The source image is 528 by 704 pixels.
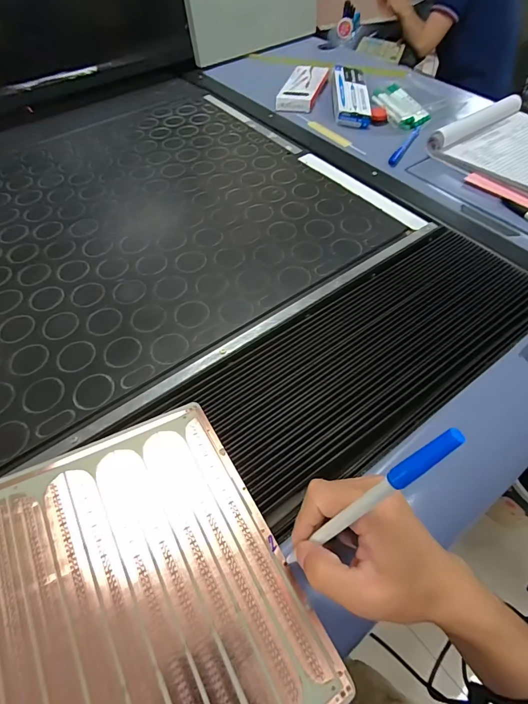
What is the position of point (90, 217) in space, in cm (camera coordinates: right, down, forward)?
(-26.6, -20.7, 54.9)

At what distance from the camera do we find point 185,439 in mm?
327

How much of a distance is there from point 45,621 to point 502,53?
1921mm

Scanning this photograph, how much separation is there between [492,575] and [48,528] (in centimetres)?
137.2

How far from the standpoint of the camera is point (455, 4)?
122.3 centimetres

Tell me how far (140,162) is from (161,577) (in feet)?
2.106

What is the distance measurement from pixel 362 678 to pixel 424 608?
28.1cm

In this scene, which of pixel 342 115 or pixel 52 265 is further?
pixel 342 115

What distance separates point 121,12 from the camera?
1382 mm

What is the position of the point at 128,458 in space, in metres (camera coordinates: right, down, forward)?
(-0.116, 0.092, 0.308)

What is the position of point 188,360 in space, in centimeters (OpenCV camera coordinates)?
(-8.2, 1.0, 39.0)

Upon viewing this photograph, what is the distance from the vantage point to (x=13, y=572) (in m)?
0.244

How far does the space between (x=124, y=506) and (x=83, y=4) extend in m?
1.913

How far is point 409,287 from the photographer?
438 mm

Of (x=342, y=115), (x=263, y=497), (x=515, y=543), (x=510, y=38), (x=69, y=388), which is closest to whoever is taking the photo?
(x=263, y=497)

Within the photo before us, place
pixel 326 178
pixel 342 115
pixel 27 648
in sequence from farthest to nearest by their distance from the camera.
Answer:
pixel 342 115, pixel 326 178, pixel 27 648

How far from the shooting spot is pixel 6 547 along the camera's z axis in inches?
9.98

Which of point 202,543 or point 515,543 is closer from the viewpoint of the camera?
point 202,543

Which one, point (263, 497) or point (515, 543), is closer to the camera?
point (263, 497)

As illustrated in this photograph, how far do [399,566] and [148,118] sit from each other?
2.811 ft

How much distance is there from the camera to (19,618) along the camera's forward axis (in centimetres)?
22.9

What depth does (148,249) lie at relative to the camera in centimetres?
49.6

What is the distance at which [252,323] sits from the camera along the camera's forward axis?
410mm
